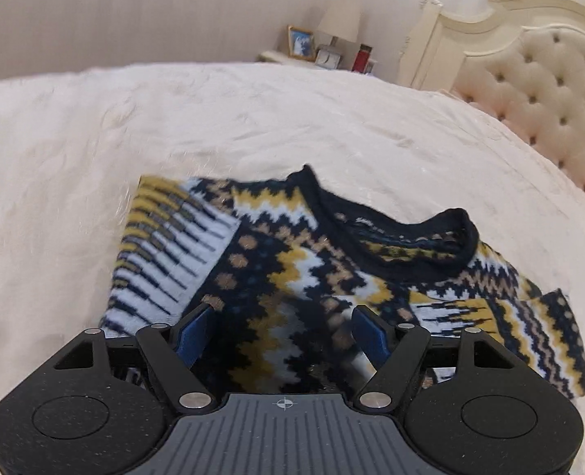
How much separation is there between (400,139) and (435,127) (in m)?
0.189

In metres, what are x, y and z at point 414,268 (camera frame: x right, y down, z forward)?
(0.100, 0.025, 0.235)

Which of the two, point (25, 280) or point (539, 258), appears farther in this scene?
point (539, 258)

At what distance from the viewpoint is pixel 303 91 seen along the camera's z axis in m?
0.475

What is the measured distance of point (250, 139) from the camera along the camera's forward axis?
302 mm

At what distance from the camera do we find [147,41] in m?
0.822

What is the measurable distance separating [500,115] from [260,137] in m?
1.014

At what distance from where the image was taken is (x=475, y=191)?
0.420 metres

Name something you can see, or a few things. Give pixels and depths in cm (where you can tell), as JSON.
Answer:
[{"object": "tufted headboard", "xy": [554, 91]}, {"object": "cream embroidered bedspread", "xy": [247, 123], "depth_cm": 32.6}, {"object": "small knit sweater", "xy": [288, 262], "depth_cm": 19.6}]

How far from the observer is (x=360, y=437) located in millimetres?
49

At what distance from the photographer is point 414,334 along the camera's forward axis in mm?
91

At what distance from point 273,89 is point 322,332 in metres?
0.395

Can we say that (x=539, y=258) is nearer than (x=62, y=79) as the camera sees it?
No

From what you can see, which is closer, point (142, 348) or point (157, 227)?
point (142, 348)

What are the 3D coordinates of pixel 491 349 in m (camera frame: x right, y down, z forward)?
(0.062, 0.034, 0.075)

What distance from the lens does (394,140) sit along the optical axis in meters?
0.435

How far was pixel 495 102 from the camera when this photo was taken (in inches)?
33.34

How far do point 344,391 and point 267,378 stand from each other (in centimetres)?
4.0
